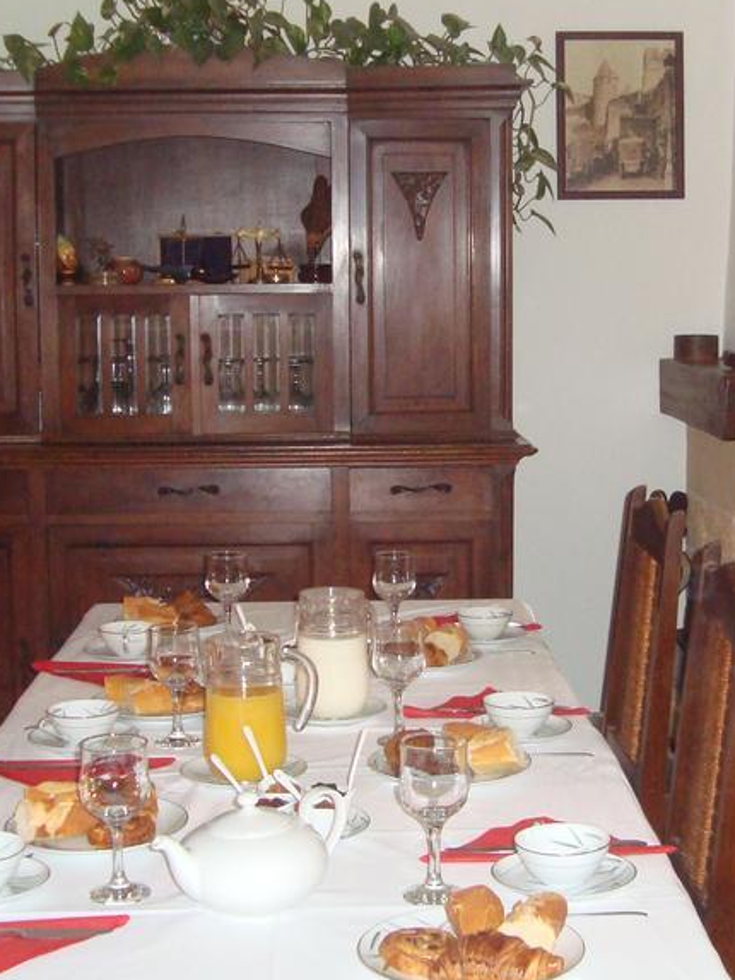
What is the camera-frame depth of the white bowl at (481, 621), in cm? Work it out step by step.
Opposite edges: (458, 618), (512, 618)
Actual size across the view ≈ 9.4 cm
Size in the image = 512 - 458 = 54 px
Focal length ≈ 1630 px
Distance from the camera = focal length × actual size / size in the image = 1630 × 9.4 / 54 = 283.7 cm
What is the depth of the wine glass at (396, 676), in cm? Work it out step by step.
Opposite edges: (376, 620), (401, 731)
Actual size across the view ≈ 15.0 cm
Size in the image = √((401 - 376)² + (731 - 620)²) = 114 px
Distance from the camera = focal length × actual size / size in the image = 1630 × 15.0 / 114 = 214.5 cm
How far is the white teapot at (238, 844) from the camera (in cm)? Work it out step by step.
Opposite edges: (179, 890), (342, 798)
Actual size across the view ≈ 18.1 cm
Size in the image = √((342 - 179)² + (890 - 798)²) = 187 px
Distance from the camera = focal length × actual size / size in the image = 1630 × 18.1 / 187 = 157.8 cm
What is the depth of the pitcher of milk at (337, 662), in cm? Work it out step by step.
Opposite edges: (332, 586), (332, 722)
Actual size across the view ≈ 19.0 cm
Size in the image = 722 - 586 = 136 px
Distance from the camera = focal length × actual size / size in the image = 1630 × 19.0 / 136 = 227.7 cm
